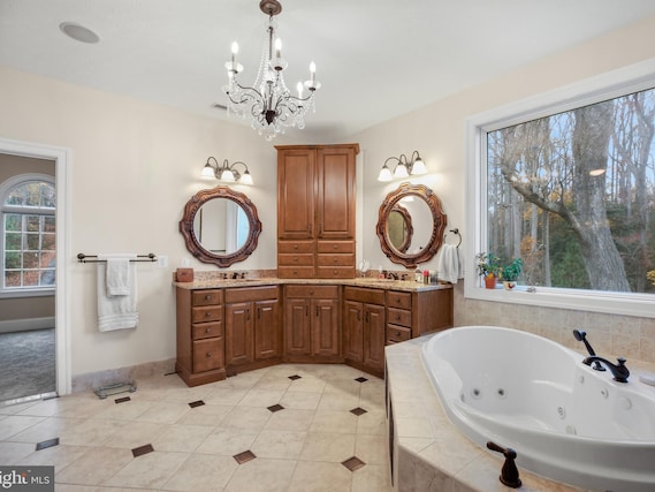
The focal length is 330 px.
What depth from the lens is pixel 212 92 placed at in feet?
10.5

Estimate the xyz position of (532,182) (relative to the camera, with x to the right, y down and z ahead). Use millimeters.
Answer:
(1774, -547, 2786)

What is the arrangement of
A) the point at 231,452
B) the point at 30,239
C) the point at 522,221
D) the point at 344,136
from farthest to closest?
the point at 30,239 → the point at 344,136 → the point at 522,221 → the point at 231,452

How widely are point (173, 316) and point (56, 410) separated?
3.68 ft

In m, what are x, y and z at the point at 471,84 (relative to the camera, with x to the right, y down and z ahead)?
(1.32, -1.47, 2.96)

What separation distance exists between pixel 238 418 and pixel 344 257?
1965mm

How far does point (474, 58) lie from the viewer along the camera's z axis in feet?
8.37

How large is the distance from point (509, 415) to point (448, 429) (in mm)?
1213

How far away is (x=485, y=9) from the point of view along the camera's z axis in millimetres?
2034

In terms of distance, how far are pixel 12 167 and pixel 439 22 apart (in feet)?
20.5

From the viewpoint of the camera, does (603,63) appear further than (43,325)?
No

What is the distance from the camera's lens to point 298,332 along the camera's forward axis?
3.58m

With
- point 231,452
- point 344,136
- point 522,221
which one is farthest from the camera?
point 344,136

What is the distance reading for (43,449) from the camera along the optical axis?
2.12 metres

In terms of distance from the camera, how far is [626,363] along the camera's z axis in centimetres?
204

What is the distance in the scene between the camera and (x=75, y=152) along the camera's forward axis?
304 centimetres

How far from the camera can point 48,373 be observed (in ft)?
11.3

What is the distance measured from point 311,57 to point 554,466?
9.22 ft

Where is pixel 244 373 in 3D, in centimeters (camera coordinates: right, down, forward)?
(-82, 127, 335)

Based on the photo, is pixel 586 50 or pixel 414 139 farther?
pixel 414 139

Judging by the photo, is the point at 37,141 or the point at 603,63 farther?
the point at 37,141

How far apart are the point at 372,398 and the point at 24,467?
2.23 meters

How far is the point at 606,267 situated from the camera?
2.36 metres
